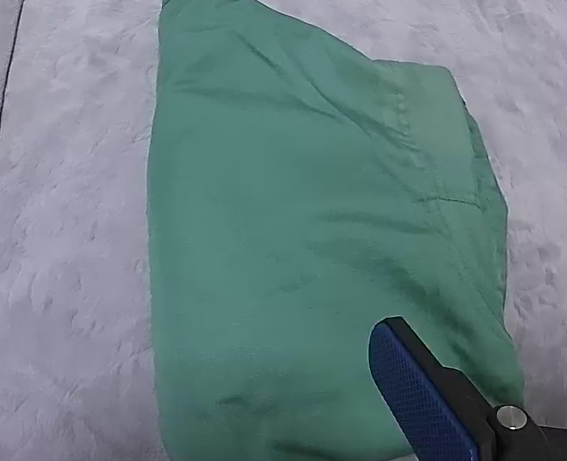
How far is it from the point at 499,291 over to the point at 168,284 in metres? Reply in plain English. The distance is about 0.223 m.
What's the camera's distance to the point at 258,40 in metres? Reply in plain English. I'd estimate 0.300 m.
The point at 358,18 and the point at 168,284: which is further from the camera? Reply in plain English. It would be the point at 358,18.
